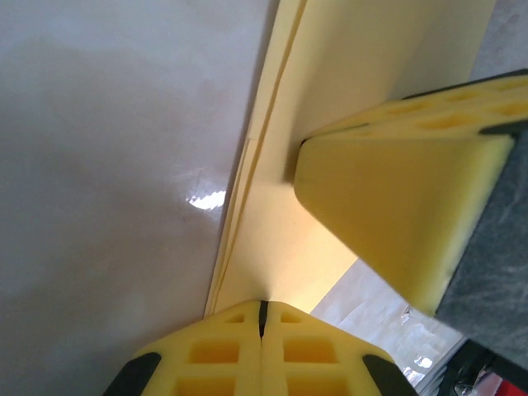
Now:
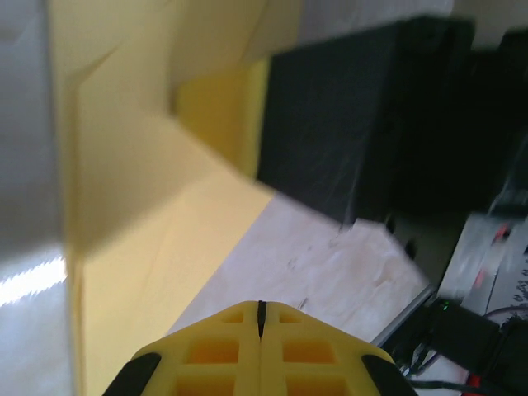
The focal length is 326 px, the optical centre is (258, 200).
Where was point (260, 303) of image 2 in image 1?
on the gripper
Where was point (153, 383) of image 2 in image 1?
on the gripper
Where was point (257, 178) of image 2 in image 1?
moved
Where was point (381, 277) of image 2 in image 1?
hidden
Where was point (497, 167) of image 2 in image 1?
out of view
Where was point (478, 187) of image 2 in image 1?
out of view
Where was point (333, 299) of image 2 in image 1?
hidden
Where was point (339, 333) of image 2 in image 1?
on the gripper
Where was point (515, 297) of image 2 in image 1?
out of view
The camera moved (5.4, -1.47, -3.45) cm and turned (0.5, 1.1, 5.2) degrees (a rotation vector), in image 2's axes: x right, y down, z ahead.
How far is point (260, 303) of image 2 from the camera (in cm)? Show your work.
Same point in image 1: it moves with the camera, so can't triangulate
Depth by eye ≈ 8.8 cm
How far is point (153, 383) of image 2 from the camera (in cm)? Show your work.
Same point in image 1: it moves with the camera, so can't triangulate
Depth by eye ≈ 5.5 cm
